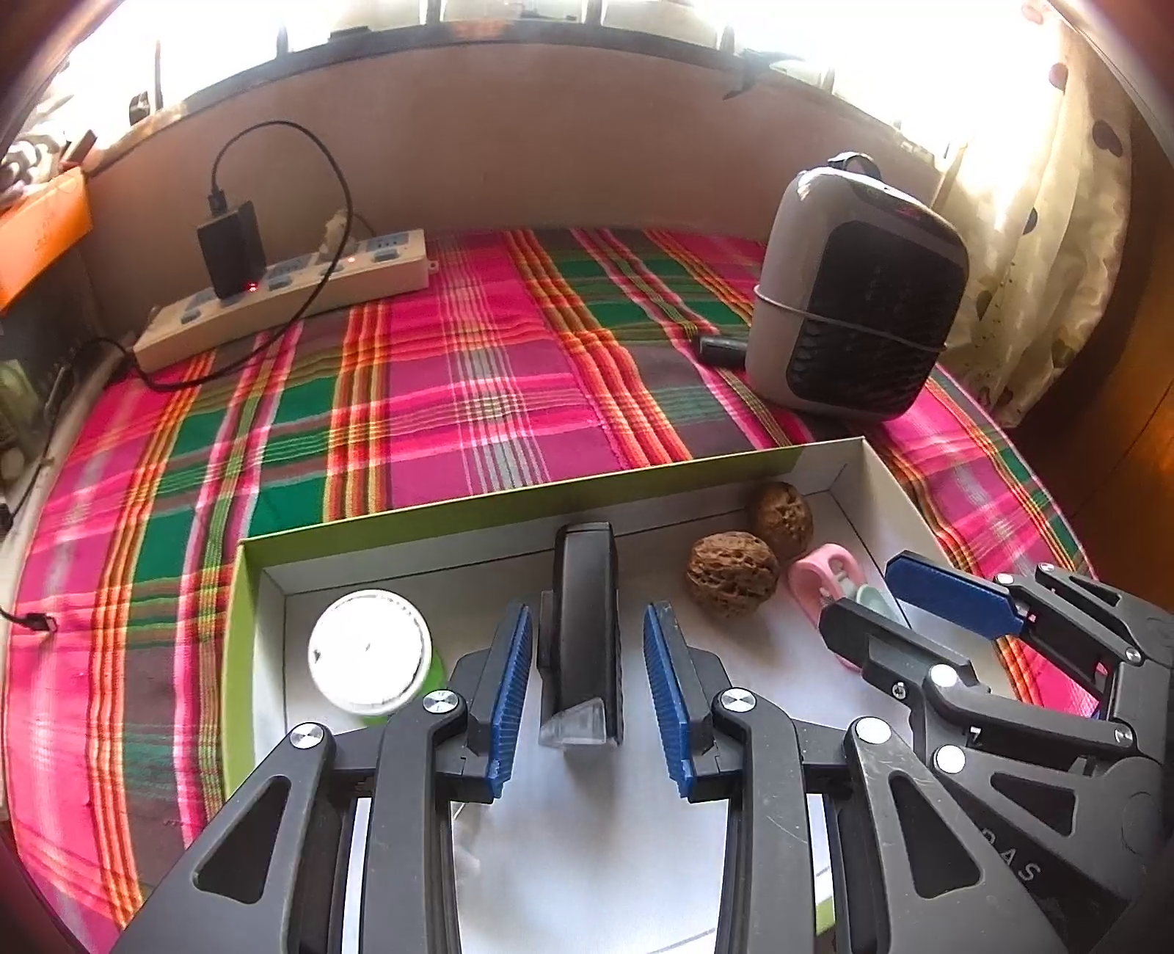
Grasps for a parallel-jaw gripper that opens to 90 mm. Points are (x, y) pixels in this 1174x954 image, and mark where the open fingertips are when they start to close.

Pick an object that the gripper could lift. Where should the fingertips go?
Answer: [[503, 644], [644, 650]]

